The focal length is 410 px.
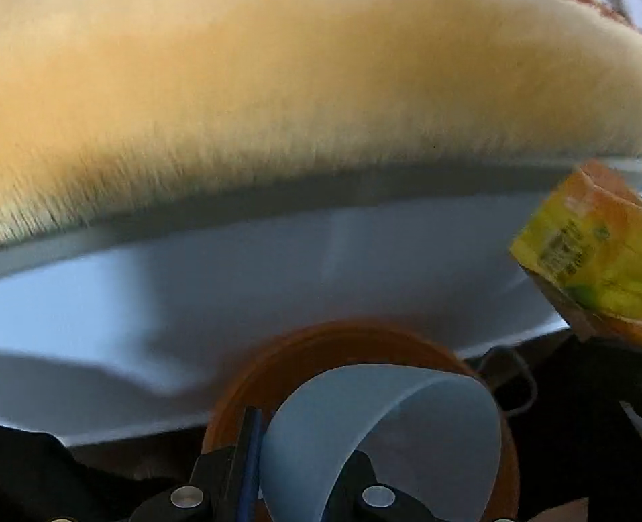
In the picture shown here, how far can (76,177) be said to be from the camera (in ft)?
0.313

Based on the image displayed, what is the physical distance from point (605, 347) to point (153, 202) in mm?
139

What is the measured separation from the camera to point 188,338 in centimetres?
27.3

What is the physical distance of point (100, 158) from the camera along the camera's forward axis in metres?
0.096

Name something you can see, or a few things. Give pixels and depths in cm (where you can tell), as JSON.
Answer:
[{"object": "fuzzy yellow blanket", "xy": [214, 85], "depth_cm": 10.0}, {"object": "curled pale-blue paper cup", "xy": [376, 441]}, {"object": "orange bin", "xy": [509, 483], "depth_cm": 25.8}]

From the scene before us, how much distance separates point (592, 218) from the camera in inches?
3.95

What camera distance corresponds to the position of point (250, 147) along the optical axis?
11.1cm

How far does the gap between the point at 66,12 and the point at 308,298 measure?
225 millimetres

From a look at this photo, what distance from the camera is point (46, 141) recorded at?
0.089m

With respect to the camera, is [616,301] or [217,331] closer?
[616,301]

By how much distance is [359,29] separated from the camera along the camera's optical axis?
0.108 metres

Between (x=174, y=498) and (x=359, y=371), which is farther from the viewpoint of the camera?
(x=359, y=371)

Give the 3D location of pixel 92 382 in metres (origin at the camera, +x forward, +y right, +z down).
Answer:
(0.280, -0.180, 0.091)

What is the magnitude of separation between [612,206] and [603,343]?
0.040m

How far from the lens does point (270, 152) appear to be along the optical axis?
11.5 cm

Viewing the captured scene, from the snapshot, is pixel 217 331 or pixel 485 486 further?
pixel 217 331

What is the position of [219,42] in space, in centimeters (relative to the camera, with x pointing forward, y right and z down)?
(9.8, -2.5, -6.0)

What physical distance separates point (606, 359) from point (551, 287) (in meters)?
0.028
